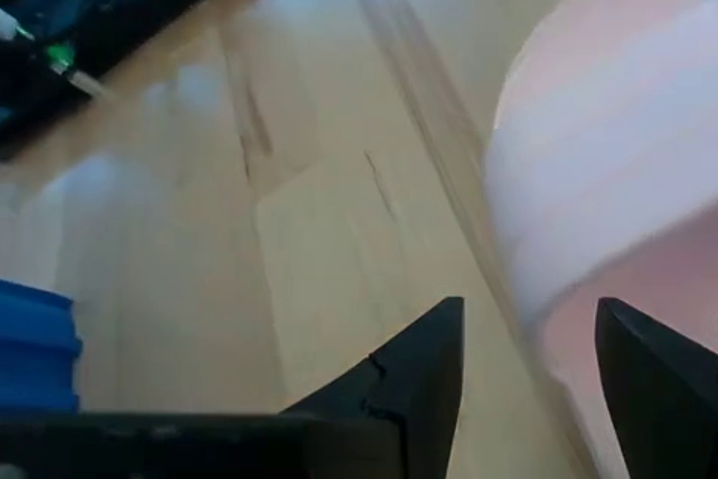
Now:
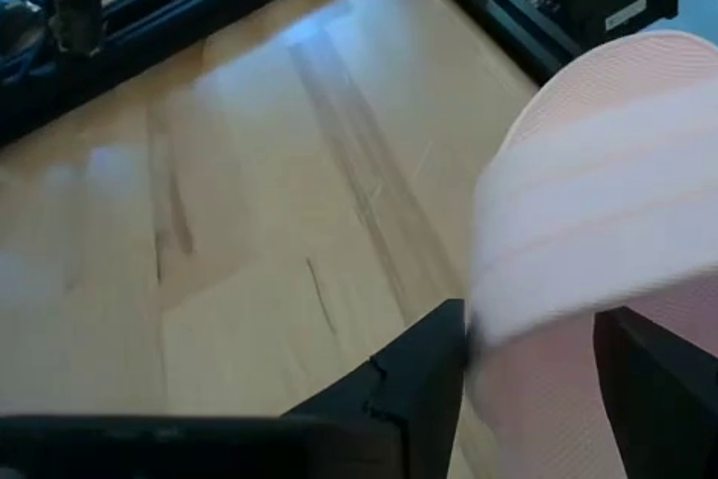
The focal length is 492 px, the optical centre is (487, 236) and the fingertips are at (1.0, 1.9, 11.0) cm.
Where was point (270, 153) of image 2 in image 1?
[330, 63]
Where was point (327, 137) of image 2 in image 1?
[380, 46]
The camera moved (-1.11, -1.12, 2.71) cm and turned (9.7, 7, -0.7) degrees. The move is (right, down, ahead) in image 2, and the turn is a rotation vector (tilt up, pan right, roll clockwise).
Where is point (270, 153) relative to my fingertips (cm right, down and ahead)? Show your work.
In image 1: (330, 63)
Lens distortion: small
Without the rotation = (330, 63) rotated by (-9.7, -7, 0.7) degrees = (271, 144)
Parallax in y = 144 - 153 = -9 px, too small to triangulate
Depth by eye ≈ 29.3 cm
Right of the camera ≈ -13.1 cm
Down from the camera ≈ -5.0 cm
Offset = (right, down, depth) - fingertips = (-13.1, -5.0, 29.3) - (1.0, 1.9, 11.0) = (-14.1, -6.9, 18.3) cm
Between the fingers? no
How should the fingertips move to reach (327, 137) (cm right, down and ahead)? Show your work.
In image 1: (380, 46)
Lens distortion: small
Without the rotation = (380, 46) rotated by (-9.7, -7, 0.7) degrees = (324, 130)
Parallax in y = 130 - 137 = -7 px, too small to triangulate
Depth by eye ≈ 28.9 cm
Right of the camera = (x - centre x) * depth / focal length = (327 - 487) * 28.9 / 492 = -9.4 cm
Down from the camera = (y - centre y) * depth / focal length = (137 - 236) * 28.9 / 492 = -5.8 cm
Offset = (right, down, depth) - fingertips = (-9.4, -5.8, 28.9) - (1.0, 1.9, 11.0) = (-10.4, -7.7, 17.9) cm
Between the fingers? no
